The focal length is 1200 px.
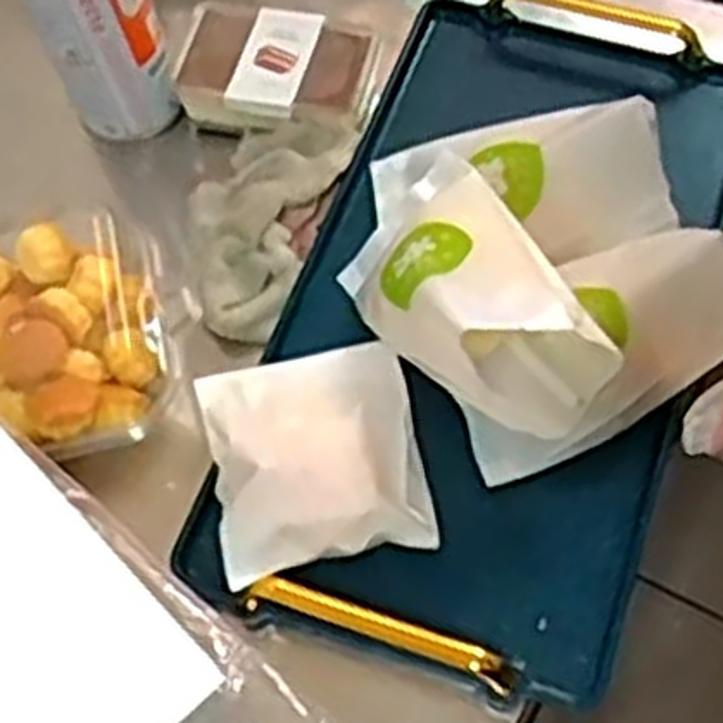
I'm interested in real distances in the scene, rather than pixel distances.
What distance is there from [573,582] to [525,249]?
164 millimetres

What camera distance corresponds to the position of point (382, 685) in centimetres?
58.9

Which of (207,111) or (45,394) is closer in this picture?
(45,394)

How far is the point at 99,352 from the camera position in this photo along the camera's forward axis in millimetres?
638

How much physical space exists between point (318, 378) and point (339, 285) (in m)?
0.07

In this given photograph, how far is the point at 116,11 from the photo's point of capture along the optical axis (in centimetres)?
65.7

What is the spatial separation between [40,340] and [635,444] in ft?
0.99

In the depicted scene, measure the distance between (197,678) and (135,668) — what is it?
28 millimetres

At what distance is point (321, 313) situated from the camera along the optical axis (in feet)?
2.15

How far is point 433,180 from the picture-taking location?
0.64m

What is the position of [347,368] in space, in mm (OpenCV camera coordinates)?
(-7, 3, 619)

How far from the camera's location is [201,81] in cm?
69.6

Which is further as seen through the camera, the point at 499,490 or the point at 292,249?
the point at 292,249

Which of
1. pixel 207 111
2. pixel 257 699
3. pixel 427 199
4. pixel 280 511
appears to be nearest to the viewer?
pixel 257 699

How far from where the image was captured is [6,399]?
60.7cm

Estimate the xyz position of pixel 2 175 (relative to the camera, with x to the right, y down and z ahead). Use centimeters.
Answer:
(-26.1, -13.7, 90.4)

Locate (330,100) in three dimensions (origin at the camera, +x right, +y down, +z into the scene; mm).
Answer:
(-18, -150, 690)

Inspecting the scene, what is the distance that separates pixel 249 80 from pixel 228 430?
22.3 cm

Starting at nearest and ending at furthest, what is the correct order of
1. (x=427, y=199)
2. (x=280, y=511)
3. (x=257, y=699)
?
(x=257, y=699), (x=280, y=511), (x=427, y=199)

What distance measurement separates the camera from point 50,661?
0.53 m

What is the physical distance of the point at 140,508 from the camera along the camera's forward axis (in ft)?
2.26

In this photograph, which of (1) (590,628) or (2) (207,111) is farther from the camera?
(2) (207,111)
